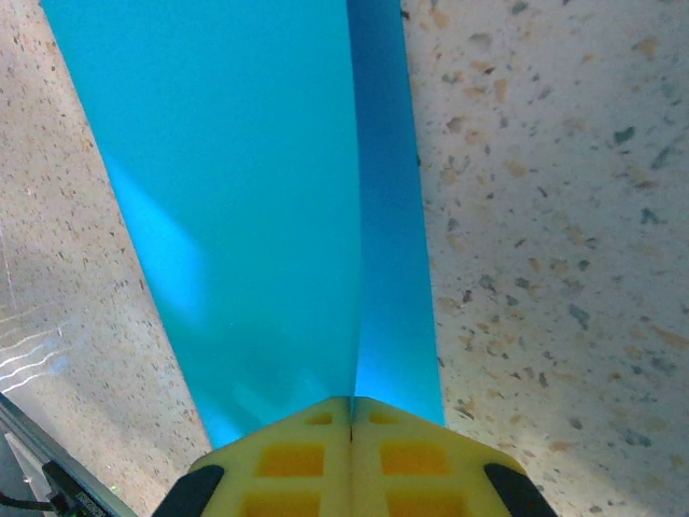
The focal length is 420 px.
Which way should the end effector shift to line up with the paper seen at 247,194, left or right?
My answer: left.

Along the approach vector, what's the offset from the TCP to the paper seen at 247,194, in centimeters?
Approximately 2.7cm.

How far should the fingers shift up or down, in the wrist frame, to be in line with the paper seen at 247,194, in centimeters?
Should be 4.3cm up.

